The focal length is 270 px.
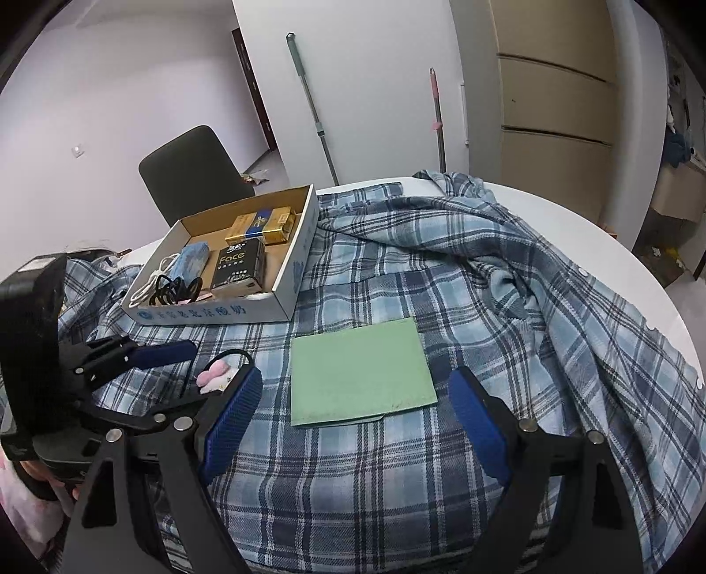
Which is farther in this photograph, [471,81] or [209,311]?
[471,81]

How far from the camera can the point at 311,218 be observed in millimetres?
297

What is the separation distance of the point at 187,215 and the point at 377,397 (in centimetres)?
116.7

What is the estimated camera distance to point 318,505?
0.410ft

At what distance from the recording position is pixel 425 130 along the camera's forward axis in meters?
1.092

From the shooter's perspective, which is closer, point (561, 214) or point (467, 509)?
point (467, 509)

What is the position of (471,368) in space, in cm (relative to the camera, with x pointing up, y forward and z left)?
(-4.6, 15.5, -7.6)

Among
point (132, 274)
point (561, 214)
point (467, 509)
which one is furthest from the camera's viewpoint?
point (132, 274)

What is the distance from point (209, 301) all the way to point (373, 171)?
1.271 m

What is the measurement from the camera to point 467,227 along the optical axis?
0.208 m

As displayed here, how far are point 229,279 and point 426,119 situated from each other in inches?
49.09

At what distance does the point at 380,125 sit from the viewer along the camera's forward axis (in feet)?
3.613

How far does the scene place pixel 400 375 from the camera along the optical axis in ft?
0.573

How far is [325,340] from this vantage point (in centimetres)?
20.6

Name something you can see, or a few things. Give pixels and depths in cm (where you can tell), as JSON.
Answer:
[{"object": "plaid shirt", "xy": [507, 287], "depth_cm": 18.1}, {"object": "dark chair", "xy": [193, 171], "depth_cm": 86.3}, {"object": "bunny", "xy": [213, 375], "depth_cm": 17.6}, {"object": "round white table", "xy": [653, 282]}, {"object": "green cloth", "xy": [359, 373], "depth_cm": 18.3}]

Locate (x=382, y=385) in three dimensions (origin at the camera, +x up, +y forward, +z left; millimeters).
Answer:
(-61, 174, -20)

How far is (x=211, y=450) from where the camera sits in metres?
0.062

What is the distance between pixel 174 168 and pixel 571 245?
3.883 feet
